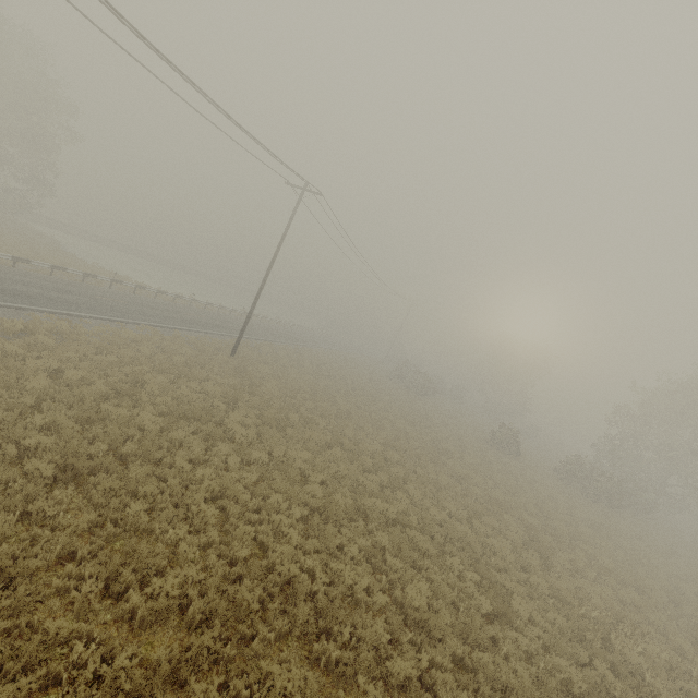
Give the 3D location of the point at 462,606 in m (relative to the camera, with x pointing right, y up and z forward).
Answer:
(3.12, -7.06, 9.55)

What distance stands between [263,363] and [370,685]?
67.3 ft

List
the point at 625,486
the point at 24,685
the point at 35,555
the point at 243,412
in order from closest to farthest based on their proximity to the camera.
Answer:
the point at 24,685 → the point at 35,555 → the point at 243,412 → the point at 625,486

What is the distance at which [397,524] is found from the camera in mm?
12086

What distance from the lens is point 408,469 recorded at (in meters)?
17.7

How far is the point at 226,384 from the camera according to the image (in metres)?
17.5

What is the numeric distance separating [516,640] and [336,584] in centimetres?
549

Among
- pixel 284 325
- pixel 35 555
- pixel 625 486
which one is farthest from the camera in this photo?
pixel 284 325

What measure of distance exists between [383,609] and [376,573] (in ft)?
4.36

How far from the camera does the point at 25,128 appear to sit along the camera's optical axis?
29438 millimetres

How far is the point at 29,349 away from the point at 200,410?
615 cm

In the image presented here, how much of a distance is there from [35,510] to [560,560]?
17730mm

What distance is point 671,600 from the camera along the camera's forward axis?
51.8 feet

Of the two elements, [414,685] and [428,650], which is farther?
[428,650]

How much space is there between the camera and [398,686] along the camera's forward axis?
675cm

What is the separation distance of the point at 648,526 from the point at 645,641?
2238 centimetres

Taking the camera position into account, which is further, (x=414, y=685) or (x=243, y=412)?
(x=243, y=412)

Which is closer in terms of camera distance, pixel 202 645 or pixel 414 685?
pixel 202 645

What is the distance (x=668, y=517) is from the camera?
33750 millimetres

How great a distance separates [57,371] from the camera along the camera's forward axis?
1259 cm

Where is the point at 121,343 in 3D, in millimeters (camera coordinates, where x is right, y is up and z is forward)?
(-10781, 284, 16547)
